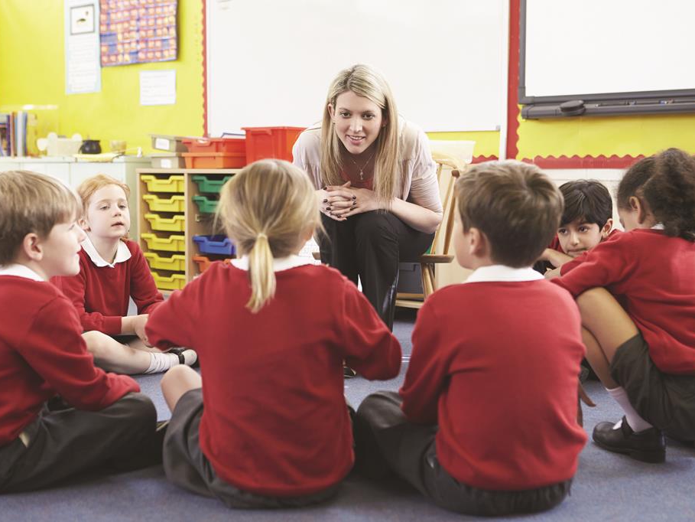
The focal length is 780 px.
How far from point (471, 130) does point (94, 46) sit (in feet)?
8.20

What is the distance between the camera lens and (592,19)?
3.07 metres

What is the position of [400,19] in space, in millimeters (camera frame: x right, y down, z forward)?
(240, -1098, 3538)

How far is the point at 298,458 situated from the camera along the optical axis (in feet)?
4.05

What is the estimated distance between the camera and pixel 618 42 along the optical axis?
3041mm

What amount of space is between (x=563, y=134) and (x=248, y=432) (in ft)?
7.75

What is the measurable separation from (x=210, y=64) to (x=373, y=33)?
1033 millimetres

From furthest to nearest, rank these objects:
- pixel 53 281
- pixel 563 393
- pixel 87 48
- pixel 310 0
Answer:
pixel 87 48, pixel 310 0, pixel 53 281, pixel 563 393

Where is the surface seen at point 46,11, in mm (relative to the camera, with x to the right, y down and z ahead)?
(-1872, -1551, 4805)

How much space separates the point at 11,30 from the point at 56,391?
4290 millimetres

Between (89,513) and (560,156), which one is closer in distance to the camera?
(89,513)

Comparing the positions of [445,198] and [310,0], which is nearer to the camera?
[445,198]

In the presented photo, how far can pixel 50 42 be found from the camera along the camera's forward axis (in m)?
4.82

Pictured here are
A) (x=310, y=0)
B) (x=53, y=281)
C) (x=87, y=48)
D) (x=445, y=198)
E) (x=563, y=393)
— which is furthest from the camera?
(x=87, y=48)

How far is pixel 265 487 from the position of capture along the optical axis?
1.24 meters

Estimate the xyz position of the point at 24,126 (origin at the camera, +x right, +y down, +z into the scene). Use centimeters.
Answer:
(-197, -82, 471)

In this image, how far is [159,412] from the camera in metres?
1.89

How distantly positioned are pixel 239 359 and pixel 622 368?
31.0 inches

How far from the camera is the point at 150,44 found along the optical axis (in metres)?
4.38

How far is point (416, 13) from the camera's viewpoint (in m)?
3.49

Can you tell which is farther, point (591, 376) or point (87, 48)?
point (87, 48)

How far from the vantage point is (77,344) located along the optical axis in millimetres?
1313

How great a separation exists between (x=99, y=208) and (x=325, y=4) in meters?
2.05
